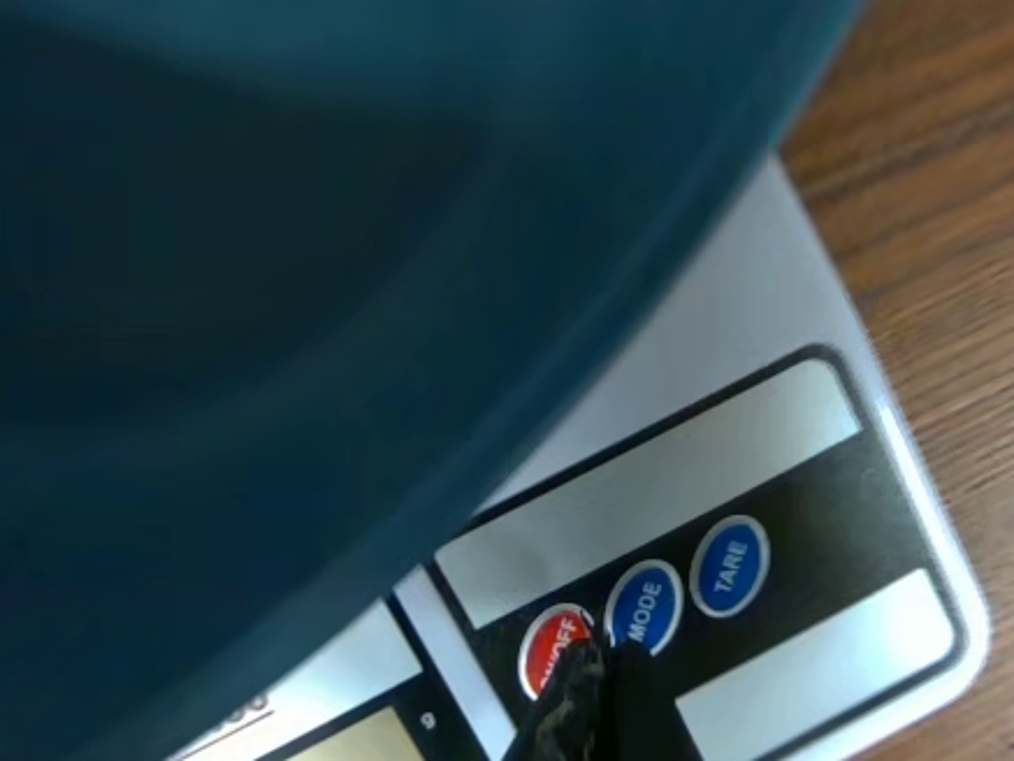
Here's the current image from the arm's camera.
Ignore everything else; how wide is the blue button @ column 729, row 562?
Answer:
1.1 centimeters.
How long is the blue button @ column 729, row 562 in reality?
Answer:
1.6 centimeters.
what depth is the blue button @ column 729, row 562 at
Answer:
11.3 centimeters.
